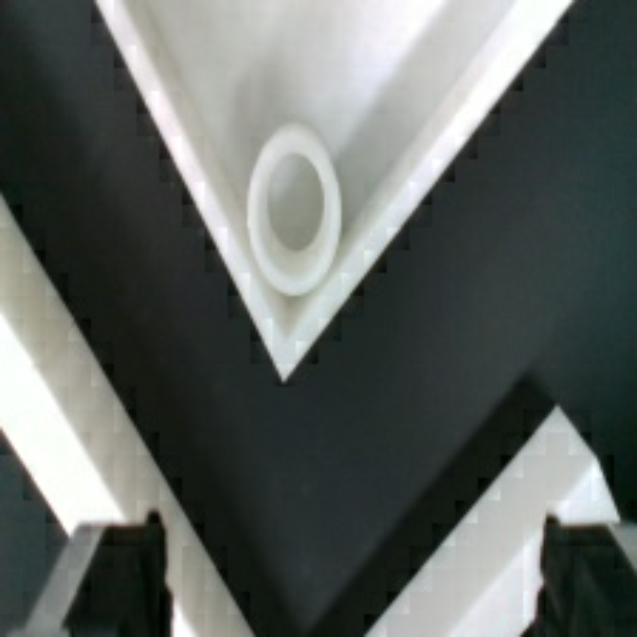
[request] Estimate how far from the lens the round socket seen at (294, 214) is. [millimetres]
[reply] 176
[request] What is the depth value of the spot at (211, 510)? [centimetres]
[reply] 20.3
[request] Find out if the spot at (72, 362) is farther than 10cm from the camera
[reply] yes
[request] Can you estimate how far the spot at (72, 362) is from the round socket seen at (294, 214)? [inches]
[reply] 3.6
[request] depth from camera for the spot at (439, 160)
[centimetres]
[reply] 15.0
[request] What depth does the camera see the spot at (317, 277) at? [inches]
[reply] 6.1
